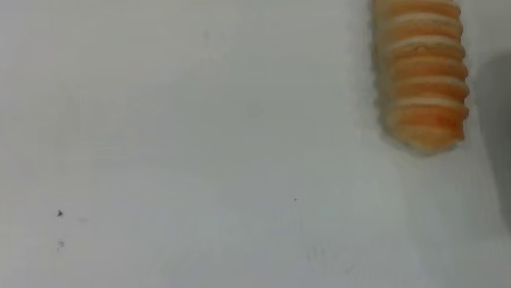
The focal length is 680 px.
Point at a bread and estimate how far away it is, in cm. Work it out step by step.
Location: (420, 55)
Edge pixels: (374, 61), (464, 51)
Span in pixels = √((464 − 374)² + (61 − 51)²) = 91 px
Real span ≈ 6.5 cm
Distance = focal length × real span / span in pixels = 680 × 6.5 / 91 = 48.6 cm
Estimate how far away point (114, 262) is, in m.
0.44
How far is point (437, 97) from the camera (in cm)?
46.3
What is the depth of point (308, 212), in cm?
47.1
